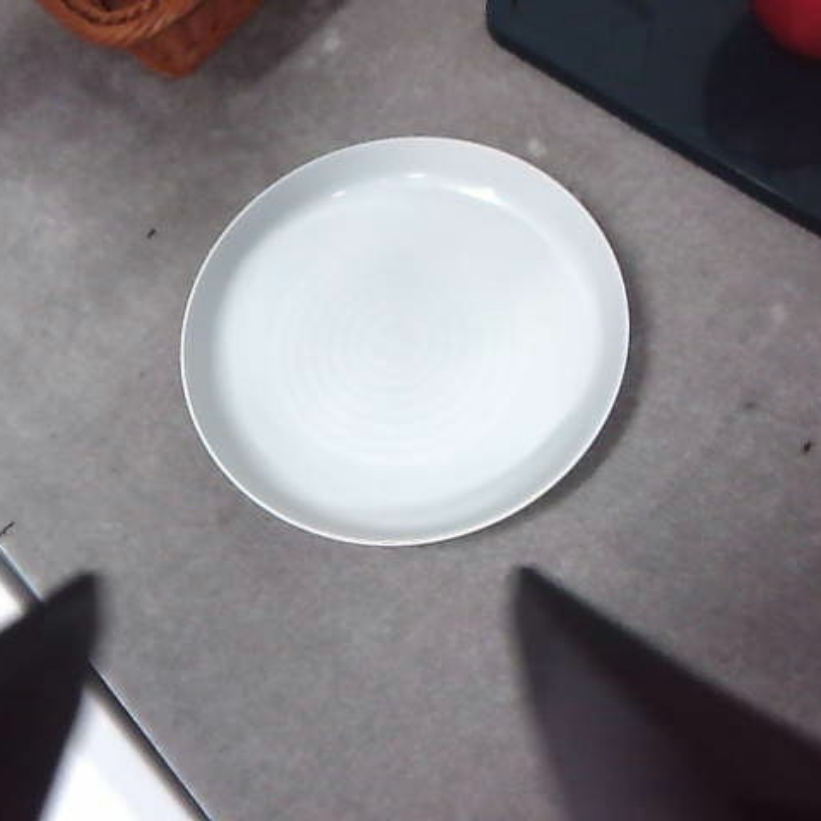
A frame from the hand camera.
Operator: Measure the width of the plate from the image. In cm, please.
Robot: about 19 centimetres
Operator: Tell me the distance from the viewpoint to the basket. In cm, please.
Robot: about 38 centimetres
